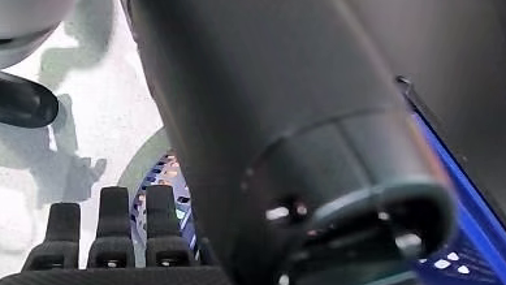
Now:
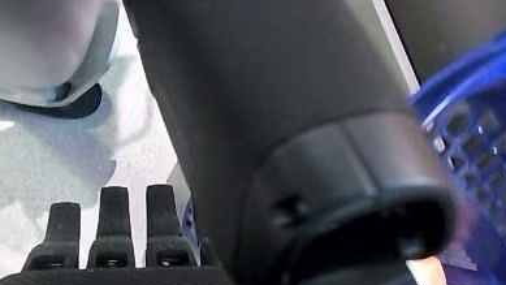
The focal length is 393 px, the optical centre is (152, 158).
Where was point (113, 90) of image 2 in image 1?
[67, 100]
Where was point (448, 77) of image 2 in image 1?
hidden
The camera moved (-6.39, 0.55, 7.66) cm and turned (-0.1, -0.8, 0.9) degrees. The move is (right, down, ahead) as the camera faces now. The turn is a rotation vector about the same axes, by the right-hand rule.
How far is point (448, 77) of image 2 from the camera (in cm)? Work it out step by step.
Match in image 1: hidden, so can't triangulate
Estimated depth ≈ 25.4 cm
